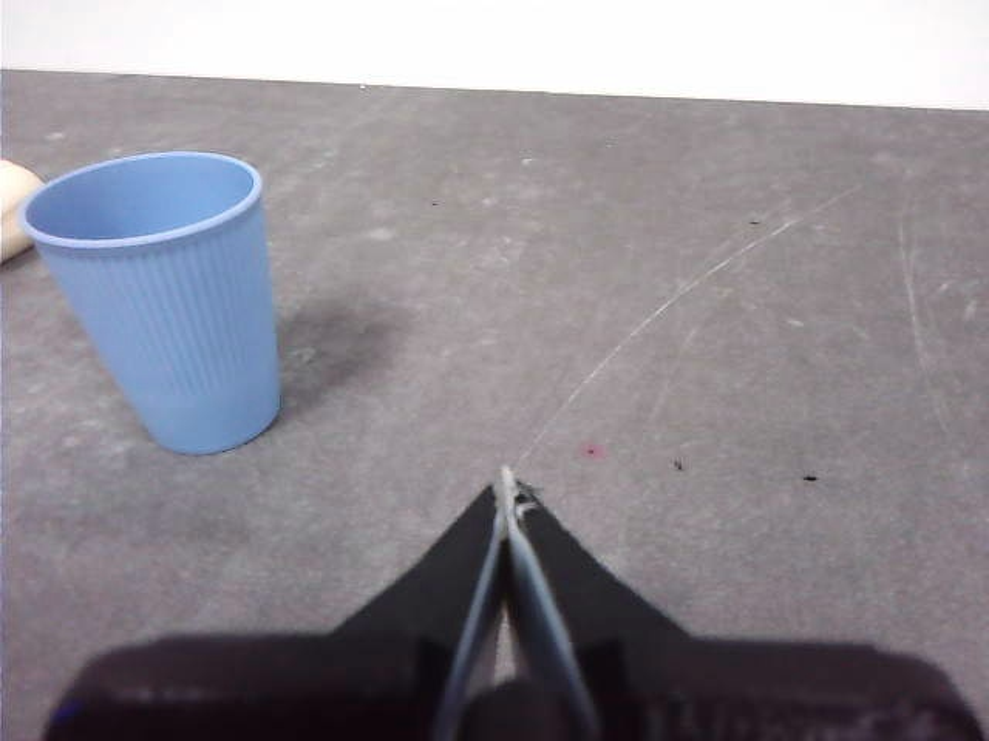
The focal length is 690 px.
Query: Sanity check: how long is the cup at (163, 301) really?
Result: I'd guess 11.8 centimetres.
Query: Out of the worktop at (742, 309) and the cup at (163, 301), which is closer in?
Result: The closer one is the cup.
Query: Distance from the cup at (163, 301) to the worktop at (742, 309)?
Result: Around 28.5 centimetres.
